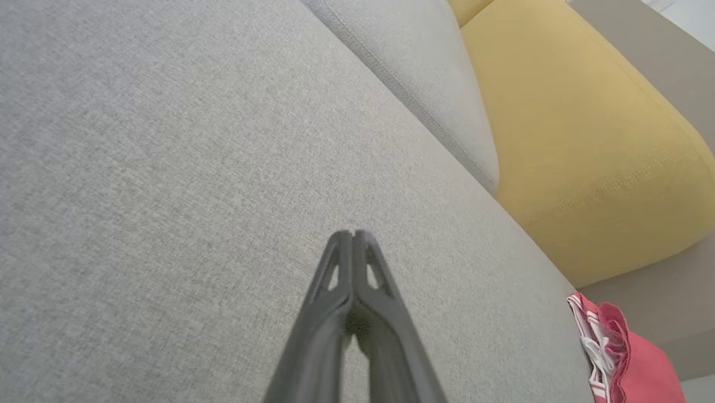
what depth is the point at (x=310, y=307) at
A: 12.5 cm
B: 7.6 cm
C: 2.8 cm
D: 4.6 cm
B

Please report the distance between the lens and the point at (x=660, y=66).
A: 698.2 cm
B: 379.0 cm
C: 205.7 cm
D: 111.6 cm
D

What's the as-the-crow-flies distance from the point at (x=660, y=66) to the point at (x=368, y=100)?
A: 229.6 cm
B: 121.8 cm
B

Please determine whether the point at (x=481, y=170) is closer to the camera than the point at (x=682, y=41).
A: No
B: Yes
B

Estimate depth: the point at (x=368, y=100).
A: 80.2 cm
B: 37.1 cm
B

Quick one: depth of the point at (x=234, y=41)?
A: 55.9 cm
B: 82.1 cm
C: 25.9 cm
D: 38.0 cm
C

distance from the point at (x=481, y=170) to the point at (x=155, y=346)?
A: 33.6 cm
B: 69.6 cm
B

